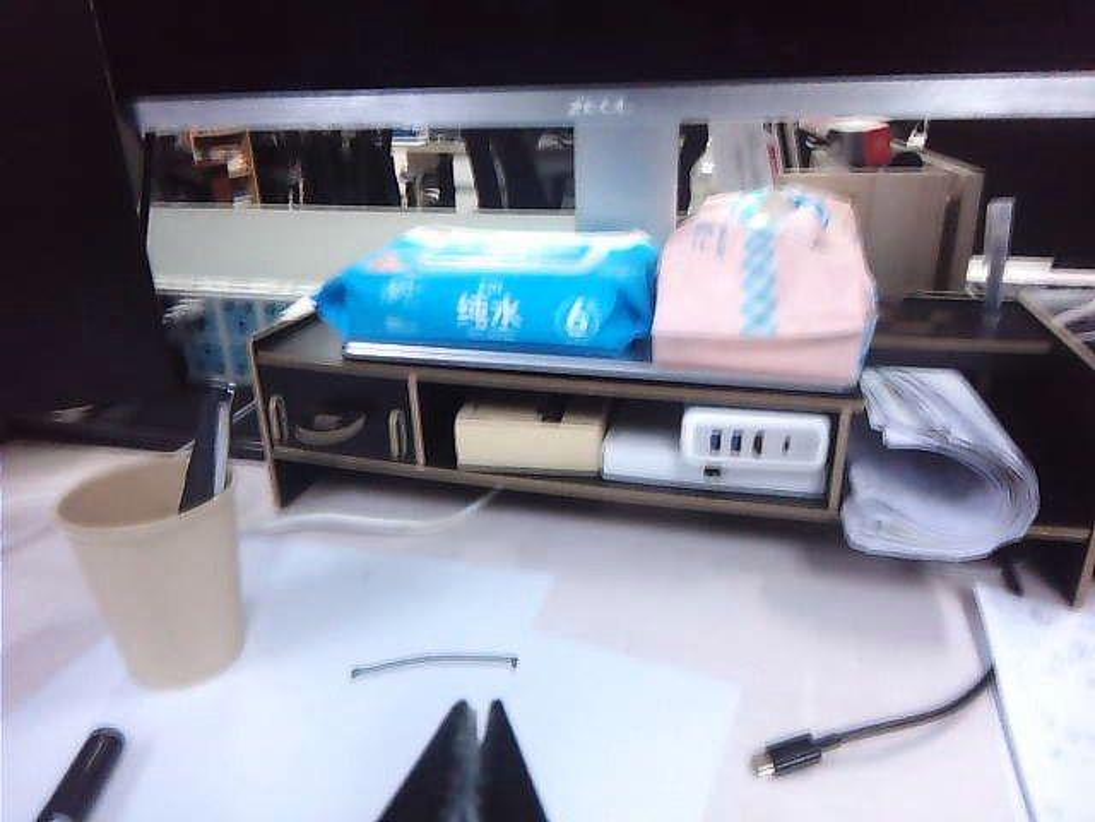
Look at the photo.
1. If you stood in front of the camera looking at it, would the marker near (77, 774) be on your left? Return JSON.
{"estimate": "no"}
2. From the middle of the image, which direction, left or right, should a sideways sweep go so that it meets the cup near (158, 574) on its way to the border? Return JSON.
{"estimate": "left"}
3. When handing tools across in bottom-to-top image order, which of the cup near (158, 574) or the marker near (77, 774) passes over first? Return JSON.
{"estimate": "the marker"}
